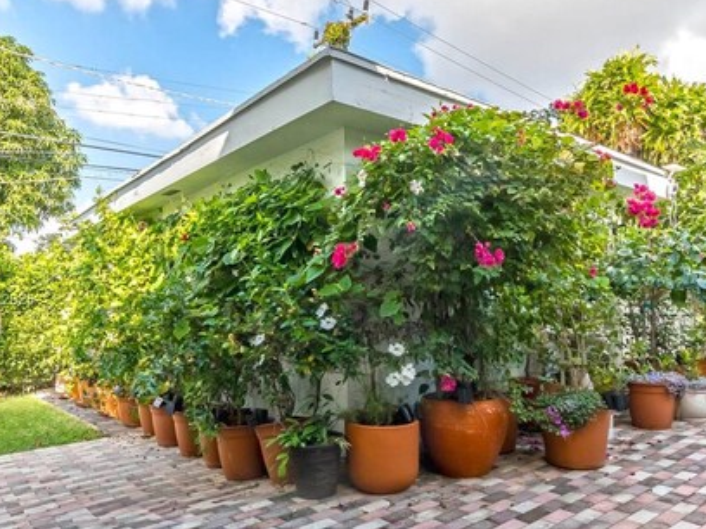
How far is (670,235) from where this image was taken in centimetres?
526

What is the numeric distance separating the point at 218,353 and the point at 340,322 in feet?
2.80

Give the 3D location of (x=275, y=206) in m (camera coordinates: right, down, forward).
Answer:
(-0.62, -0.46, 4.16)

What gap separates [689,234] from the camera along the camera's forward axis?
18.2 feet

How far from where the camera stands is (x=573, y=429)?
3528 millimetres

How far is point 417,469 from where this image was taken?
3374 mm

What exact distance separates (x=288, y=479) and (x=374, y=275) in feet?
5.10

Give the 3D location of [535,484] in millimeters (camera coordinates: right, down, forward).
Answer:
(1228, 1484, 3287)

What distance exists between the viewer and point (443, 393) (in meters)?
3.62

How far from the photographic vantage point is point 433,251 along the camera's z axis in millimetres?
3128

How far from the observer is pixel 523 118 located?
3539 millimetres

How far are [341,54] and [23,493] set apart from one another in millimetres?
3868

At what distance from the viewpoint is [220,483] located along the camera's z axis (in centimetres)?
364

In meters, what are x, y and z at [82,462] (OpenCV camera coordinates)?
(-2.38, 1.75, 4.42)

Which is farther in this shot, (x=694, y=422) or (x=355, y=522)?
(x=694, y=422)

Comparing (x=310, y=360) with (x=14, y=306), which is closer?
(x=310, y=360)

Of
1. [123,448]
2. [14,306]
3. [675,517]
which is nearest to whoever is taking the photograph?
[675,517]

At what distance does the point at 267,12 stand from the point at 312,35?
0.83 m

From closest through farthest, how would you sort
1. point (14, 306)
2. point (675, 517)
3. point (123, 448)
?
point (675, 517)
point (123, 448)
point (14, 306)

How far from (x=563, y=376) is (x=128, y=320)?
13.1ft

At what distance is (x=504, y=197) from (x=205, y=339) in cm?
218

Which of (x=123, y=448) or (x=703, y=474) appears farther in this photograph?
(x=123, y=448)

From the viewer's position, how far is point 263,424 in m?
3.67
